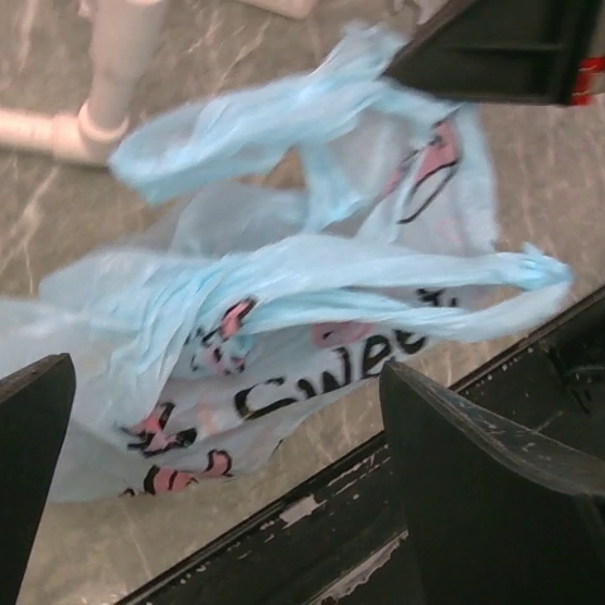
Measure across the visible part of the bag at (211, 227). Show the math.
Actual size ~ 14.5 cm
Opposite edges: (156, 119), (308, 415)
Apparent size = sqrt((308 - 156)**2 + (415 - 119)**2) = 333 px
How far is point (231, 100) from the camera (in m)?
0.222
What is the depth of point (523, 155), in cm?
57.8
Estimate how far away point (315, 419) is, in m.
0.419
